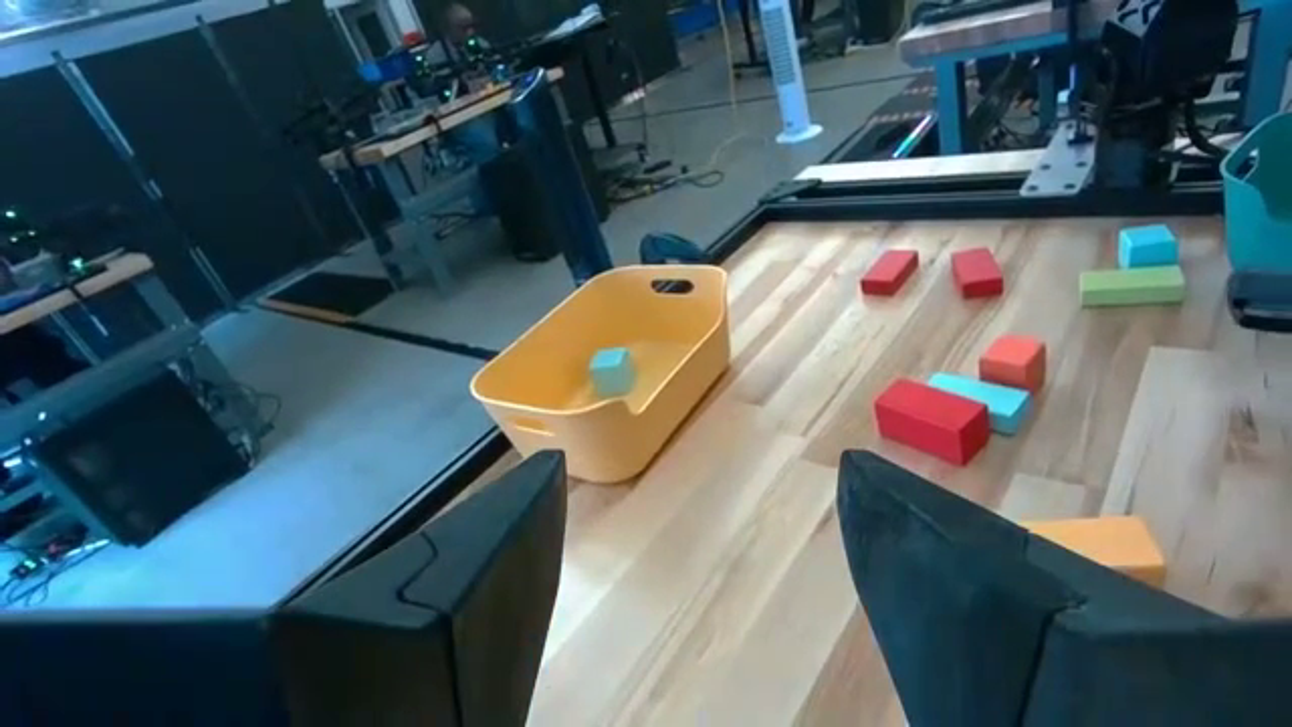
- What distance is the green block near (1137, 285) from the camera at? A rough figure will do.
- 463 millimeters from the camera.
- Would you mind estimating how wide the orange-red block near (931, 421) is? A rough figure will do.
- About 36 millimeters.
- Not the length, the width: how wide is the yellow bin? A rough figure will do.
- I'd say 216 millimeters.
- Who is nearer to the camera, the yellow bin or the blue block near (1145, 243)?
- That would be the blue block.
